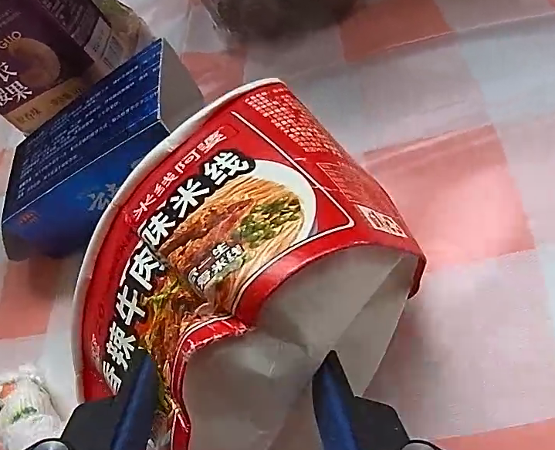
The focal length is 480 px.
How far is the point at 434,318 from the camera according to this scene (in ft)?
0.489

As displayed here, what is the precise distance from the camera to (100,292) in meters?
0.136

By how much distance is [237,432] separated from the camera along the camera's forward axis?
0.355 ft

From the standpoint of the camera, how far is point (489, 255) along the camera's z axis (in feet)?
0.498

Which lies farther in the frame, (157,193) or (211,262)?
(157,193)

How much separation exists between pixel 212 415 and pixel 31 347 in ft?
0.515

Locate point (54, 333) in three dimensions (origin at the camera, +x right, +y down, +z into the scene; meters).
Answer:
(-0.110, 0.053, 0.214)

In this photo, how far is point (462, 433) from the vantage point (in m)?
0.126

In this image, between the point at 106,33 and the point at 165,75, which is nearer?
the point at 165,75

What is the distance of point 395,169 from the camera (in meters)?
0.184

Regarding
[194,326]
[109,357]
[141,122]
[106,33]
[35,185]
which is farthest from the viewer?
[106,33]

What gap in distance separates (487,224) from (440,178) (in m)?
0.027

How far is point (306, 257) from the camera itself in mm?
103

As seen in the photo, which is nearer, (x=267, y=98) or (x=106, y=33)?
(x=267, y=98)

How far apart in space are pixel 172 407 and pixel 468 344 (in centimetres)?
9.3

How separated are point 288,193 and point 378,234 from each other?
2.4 cm

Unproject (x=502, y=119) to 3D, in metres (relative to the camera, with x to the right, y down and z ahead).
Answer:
(0.092, -0.043, 0.175)

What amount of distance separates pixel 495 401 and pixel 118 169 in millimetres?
172

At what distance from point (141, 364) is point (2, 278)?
0.204 metres

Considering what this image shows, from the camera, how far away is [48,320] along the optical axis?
0.221 metres

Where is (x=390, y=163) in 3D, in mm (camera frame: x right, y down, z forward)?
(45, -25, 186)

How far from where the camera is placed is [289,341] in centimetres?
10.6

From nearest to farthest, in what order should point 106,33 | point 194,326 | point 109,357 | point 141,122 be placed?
1. point 194,326
2. point 109,357
3. point 141,122
4. point 106,33
